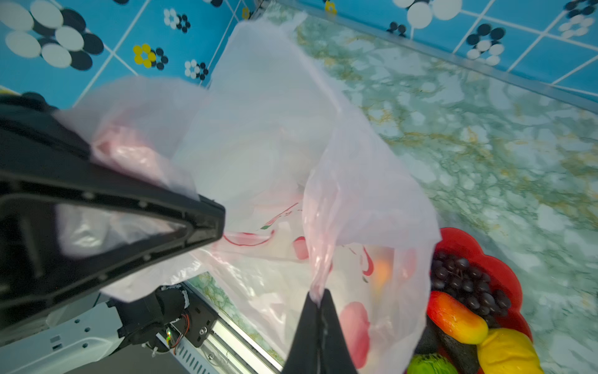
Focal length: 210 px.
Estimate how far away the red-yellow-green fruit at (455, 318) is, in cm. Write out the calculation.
Physical span ~ 4.7 cm
Edge pixels: (445, 333), (464, 306)
Apparent span = sqrt((464 - 445)**2 + (333 - 306)**2) = 33 px
Distance = focal length * physical span / apparent span = 210 * 4.7 / 33 = 29.9 cm
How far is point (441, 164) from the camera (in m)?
0.441
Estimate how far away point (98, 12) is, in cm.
38.8
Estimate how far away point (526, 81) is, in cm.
45.3
